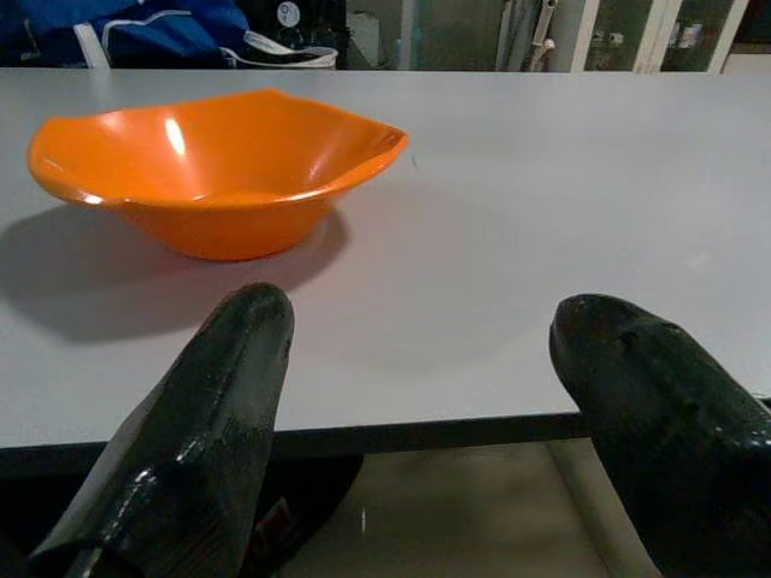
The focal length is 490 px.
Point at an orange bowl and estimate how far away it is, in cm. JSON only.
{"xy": [229, 189], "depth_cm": 33.6}
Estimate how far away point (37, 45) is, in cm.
76.0
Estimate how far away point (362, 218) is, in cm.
33.2
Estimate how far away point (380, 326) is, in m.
0.242
